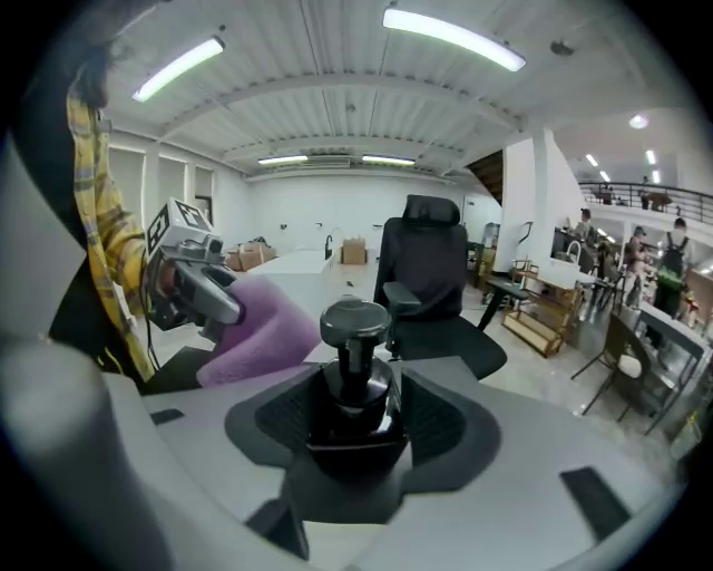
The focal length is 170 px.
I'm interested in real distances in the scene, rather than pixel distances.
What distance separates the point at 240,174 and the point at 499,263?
6.800 m

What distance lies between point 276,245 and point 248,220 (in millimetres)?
1250

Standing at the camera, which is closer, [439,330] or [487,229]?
[439,330]

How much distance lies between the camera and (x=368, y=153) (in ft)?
11.504

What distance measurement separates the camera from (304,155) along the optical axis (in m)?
3.207

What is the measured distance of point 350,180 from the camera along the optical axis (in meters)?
4.485

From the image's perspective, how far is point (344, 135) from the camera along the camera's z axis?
2.786 m

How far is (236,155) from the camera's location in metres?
2.770

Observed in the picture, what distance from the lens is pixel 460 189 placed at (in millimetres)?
4439

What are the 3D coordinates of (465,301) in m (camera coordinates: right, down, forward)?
(1.621, 0.226, 2.358)

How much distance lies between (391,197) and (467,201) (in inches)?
98.59

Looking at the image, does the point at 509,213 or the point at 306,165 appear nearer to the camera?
the point at 509,213

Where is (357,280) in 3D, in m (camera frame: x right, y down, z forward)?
(-0.065, -0.129, 3.307)

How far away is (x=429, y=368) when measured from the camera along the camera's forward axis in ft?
0.719

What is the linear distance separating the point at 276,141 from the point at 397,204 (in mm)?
3591

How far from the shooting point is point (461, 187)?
14.513 feet

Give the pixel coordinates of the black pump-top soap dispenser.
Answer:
(354, 327)
